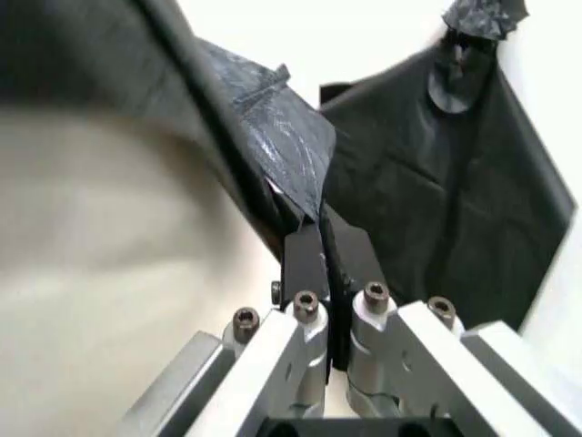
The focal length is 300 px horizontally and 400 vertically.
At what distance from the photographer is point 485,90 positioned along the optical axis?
32.8 cm

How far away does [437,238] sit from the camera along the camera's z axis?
35.1cm

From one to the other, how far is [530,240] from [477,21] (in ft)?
0.609

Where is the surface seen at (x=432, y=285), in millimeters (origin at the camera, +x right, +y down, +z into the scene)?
(173, 60, 356)

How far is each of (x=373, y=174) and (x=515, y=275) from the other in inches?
6.95

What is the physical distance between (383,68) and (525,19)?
157 millimetres

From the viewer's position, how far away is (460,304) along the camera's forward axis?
0.338 metres

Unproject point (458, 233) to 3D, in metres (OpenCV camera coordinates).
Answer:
(0.196, 0.013, 0.339)

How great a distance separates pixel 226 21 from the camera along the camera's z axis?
0.563 metres

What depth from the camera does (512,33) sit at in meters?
0.333

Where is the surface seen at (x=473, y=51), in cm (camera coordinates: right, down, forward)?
(20.9, -14.2, 33.2)

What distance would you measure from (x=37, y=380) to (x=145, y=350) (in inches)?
3.56

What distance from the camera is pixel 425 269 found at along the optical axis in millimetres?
360

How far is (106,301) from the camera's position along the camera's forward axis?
28.1 cm

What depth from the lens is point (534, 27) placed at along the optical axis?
0.324 m

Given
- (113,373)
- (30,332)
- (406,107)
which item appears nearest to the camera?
(30,332)

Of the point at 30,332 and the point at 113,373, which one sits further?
the point at 113,373

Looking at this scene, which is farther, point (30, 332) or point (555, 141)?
point (555, 141)

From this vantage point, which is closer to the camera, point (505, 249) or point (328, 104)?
point (505, 249)

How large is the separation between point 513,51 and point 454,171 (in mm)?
120

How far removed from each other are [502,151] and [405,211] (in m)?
0.111

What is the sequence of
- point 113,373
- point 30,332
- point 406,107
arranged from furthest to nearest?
point 406,107 → point 113,373 → point 30,332

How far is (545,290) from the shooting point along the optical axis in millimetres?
326
